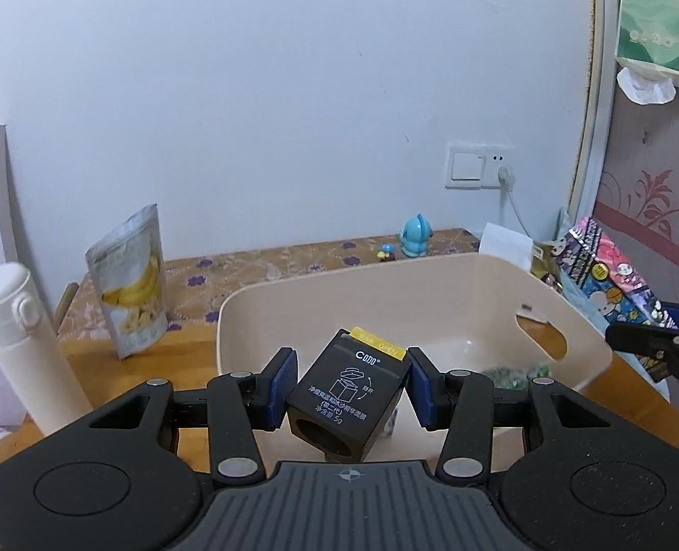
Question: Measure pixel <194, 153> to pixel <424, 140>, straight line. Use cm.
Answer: About 40.0 cm apart.

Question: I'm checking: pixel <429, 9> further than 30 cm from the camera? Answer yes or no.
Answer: Yes

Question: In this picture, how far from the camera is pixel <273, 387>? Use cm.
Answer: Depth: 11.3 cm.

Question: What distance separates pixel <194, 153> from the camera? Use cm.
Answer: 54.9 cm, roughly.

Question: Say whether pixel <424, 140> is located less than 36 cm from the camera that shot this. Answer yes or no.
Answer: No

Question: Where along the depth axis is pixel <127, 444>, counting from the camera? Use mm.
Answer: 62 mm, roughly.

